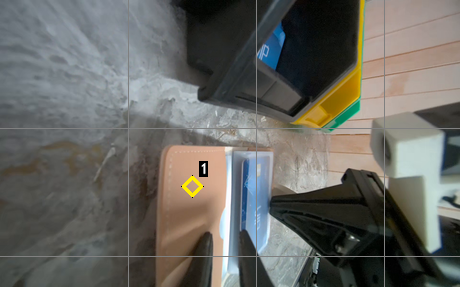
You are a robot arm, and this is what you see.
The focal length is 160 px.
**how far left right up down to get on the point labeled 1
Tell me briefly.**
Move the gripper 1.6 cm left and 3.3 cm up.

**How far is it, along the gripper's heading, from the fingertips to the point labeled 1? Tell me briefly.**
Around 0.6 cm to go.

